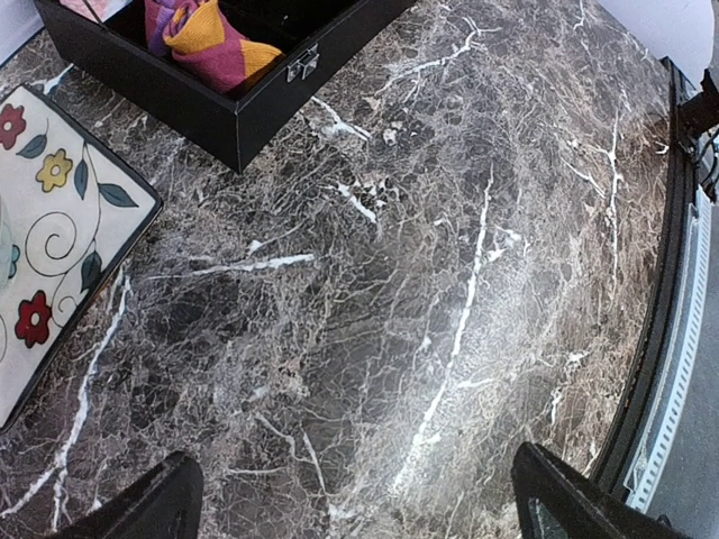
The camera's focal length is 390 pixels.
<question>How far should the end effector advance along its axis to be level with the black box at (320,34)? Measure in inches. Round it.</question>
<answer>8 in</answer>
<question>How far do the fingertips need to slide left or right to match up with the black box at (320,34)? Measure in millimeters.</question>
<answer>23 mm to the left</answer>
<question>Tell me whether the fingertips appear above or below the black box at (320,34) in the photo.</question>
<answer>below</answer>
